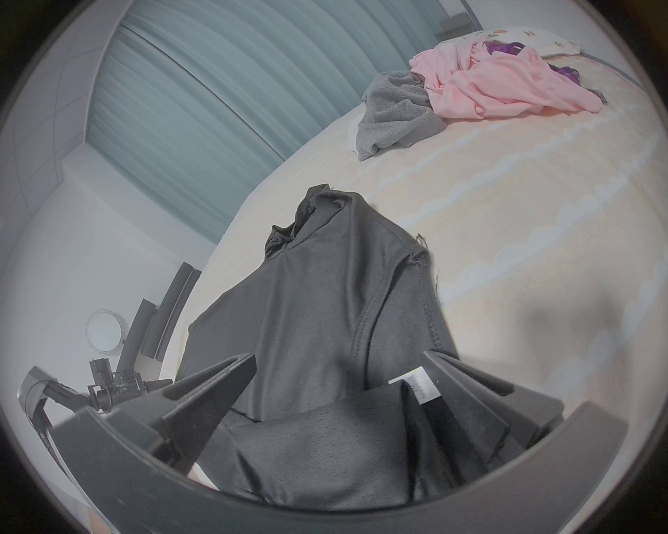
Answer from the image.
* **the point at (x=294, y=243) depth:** 10 in.
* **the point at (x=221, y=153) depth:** 52 in.
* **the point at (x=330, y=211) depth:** 9 in.
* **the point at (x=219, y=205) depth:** 71 in.
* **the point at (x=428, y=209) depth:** 6 in.
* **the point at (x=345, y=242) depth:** 7 in.
